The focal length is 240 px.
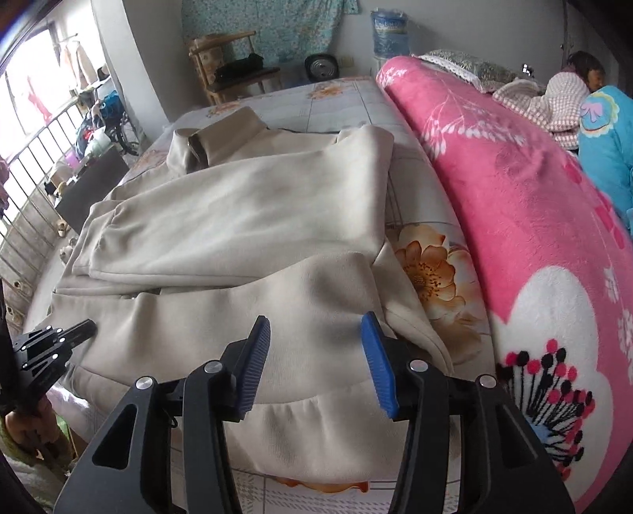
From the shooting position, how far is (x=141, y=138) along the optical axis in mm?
1394

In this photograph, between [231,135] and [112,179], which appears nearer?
[231,135]

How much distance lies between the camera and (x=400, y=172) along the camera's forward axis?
23.1 cm

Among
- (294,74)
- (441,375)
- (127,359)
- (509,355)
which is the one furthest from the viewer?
(294,74)

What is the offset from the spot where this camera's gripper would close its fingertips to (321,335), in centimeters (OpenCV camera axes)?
(0.3, 0.5, 0.5)

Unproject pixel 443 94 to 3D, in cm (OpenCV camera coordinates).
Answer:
(23.4, -30.0, 31.6)

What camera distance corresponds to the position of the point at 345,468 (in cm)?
9.4

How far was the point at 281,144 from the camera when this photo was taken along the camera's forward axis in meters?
0.302

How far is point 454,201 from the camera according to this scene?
0.227m

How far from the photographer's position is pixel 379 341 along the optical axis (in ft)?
0.302

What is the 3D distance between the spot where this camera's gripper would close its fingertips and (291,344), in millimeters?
21

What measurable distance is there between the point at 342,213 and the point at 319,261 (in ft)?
0.211

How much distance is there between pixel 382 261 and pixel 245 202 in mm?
143

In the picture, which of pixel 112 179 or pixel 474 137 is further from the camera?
pixel 112 179

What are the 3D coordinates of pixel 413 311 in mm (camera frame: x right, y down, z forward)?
(59, 30, 135)

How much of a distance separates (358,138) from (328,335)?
0.203 meters

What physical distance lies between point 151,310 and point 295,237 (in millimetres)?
142

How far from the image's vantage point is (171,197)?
0.269 meters

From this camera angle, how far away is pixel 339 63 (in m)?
1.413

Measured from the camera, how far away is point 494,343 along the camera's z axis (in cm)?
13.5

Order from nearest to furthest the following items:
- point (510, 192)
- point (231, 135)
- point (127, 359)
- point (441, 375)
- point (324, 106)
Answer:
point (441, 375), point (127, 359), point (510, 192), point (231, 135), point (324, 106)

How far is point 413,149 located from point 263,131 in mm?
209

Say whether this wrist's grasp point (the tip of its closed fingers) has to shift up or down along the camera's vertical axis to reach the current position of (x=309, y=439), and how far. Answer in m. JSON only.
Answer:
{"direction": "down", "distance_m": 0.063}

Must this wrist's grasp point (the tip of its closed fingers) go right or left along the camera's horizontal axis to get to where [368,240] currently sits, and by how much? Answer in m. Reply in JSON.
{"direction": "right", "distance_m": 0.037}

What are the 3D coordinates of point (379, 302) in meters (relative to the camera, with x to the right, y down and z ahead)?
(0.039, 0.024, 0.140)

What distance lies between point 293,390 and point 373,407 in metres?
0.046

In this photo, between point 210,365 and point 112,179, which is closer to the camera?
point 210,365
